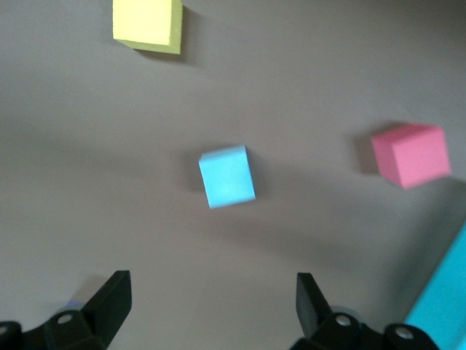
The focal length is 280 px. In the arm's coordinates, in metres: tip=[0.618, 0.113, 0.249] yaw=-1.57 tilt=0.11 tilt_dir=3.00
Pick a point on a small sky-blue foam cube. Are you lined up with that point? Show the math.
Small sky-blue foam cube: at (226, 171)
Spot straight below the gripper: (227, 187)
Offset right in the image: about -0.001 m
Offset up in the image: about 0.021 m
Image right, in the arm's axes = (cos(yaw), sin(yaw)) = (cos(-1.57), sin(-1.57)) = (0.001, -1.000)
Image up, in the arm's axes = (-sin(yaw), cos(yaw)) = (1.000, 0.001)
Move = offset right * image right + offset up * image up = -0.001 * (0.001, -1.000) + 0.021 * (1.000, 0.001) = (0.021, 0.001) m
Target = tip + move = (0.618, 0.113) + (0.021, 0.001) = (0.639, 0.114) m
Distance to move = sqrt(0.021^2 + 0.001^2) = 0.021 m
Lined up (within 0.02 m)? 0.021 >= 0.02, so no
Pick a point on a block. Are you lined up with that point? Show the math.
Block: at (411, 152)
Spot straight below the gripper: (227, 187)
Offset right in the image: about 0.227 m
Offset up in the image: about 0.043 m
Image right, in the arm's axes = (cos(yaw), sin(yaw)) = (cos(-1.57), sin(-1.57)) = (0.001, -1.000)
Image up, in the arm's axes = (-sin(yaw), cos(yaw)) = (1.000, 0.001)
Move = offset right * image right + offset up * image up = 0.227 * (0.001, -1.000) + 0.043 * (1.000, 0.001) = (0.043, -0.227) m
Target = tip + move = (0.618, 0.113) + (0.043, -0.227) = (0.661, -0.114) m
Distance to move = sqrt(0.043^2 + (-0.227)^2) = 0.231 m
Lined up (within 0.02 m)? 0.231 >= 0.02, so no
